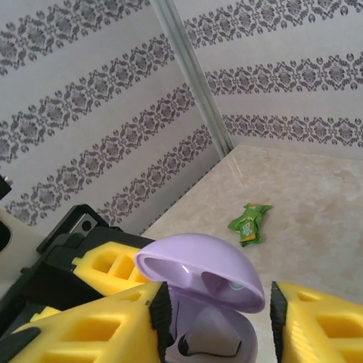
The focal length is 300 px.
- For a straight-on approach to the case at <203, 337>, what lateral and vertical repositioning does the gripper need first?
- 0.6 cm left; 2.3 cm down
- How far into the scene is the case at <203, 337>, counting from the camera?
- 10.6 cm
